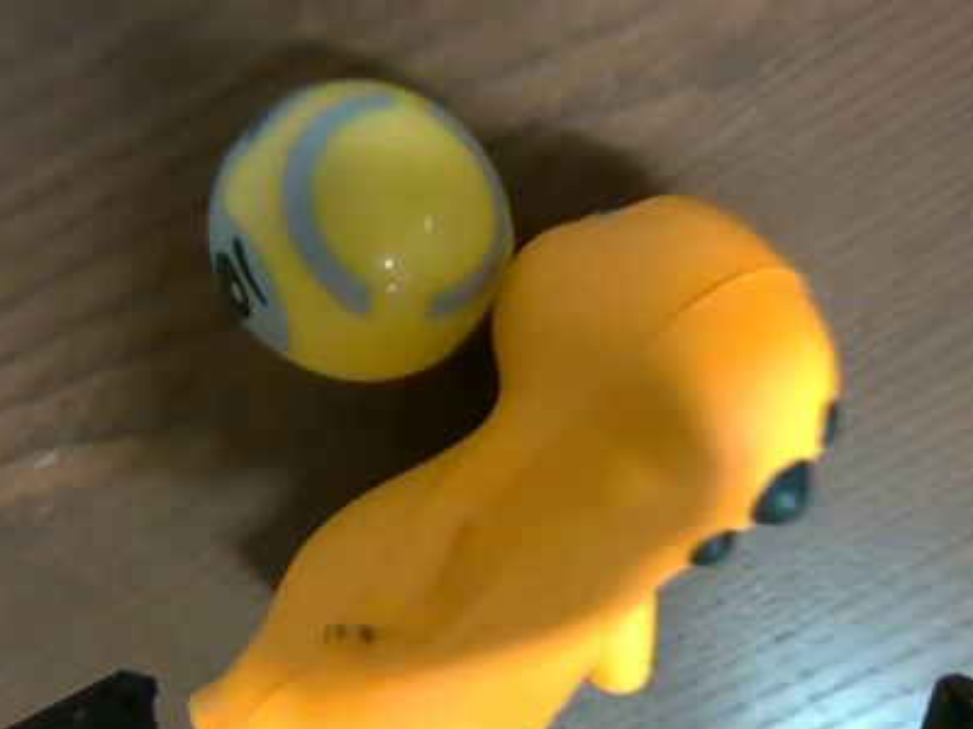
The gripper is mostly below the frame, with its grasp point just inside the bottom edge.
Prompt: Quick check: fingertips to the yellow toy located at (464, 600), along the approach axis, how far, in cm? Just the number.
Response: 3.5

